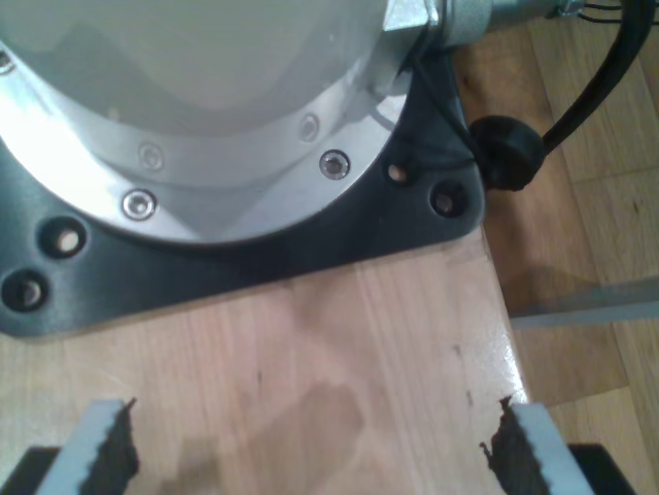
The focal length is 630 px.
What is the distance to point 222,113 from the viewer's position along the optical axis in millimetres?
133

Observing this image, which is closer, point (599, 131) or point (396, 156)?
point (396, 156)

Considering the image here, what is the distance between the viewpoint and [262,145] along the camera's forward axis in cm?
15.7

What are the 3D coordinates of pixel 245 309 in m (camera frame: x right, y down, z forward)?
(-0.025, 0.017, 0.183)

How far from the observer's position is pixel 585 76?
3.591 feet

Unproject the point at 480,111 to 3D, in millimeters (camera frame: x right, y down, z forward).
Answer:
(251, -235, 1057)

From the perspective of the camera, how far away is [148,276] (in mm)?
176

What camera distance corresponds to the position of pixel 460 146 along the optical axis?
0.642 feet

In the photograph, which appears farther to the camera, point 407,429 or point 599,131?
point 599,131

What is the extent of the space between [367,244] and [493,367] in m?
0.054

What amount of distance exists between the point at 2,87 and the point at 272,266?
0.085 metres

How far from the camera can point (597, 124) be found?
1072mm

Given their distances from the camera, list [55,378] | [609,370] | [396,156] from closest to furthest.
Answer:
1. [55,378]
2. [396,156]
3. [609,370]

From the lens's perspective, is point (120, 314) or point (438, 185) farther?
point (438, 185)

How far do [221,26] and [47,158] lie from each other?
0.082 m

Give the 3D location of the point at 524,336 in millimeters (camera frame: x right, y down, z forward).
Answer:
(304, 132, 988)

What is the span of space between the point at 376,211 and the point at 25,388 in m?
0.109

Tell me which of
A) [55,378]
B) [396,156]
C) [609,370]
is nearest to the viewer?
[55,378]

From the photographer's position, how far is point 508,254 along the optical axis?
1018 millimetres

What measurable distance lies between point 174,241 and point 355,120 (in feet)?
0.199

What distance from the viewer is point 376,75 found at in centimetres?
17.1

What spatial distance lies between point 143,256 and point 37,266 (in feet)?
0.091

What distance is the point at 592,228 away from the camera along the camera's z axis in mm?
1047
